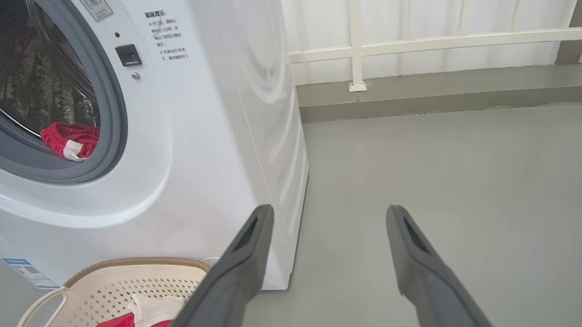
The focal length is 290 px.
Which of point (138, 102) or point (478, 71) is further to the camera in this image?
point (478, 71)

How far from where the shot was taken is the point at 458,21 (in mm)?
1150

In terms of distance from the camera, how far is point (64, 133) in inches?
21.14

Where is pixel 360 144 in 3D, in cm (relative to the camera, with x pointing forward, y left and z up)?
(103.2, -25.1, 6.9)

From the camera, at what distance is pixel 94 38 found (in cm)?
35.0

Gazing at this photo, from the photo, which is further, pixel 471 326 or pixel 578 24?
pixel 578 24

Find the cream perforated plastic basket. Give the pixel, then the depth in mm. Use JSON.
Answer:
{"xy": [95, 301], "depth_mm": 552}

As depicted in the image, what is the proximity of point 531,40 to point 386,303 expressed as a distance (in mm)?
1215

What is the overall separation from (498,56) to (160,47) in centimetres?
146.3

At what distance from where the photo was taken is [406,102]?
1133 millimetres

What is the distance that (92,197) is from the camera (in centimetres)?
49.5

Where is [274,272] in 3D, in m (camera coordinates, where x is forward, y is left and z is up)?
(0.528, 0.033, -0.205)

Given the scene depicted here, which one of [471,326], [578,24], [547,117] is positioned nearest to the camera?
[471,326]

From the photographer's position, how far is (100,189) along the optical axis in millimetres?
482

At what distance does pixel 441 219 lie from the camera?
0.67m

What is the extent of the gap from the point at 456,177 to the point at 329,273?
480 mm

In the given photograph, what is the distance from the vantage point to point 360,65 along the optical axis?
1213 millimetres

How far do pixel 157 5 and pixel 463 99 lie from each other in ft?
3.69
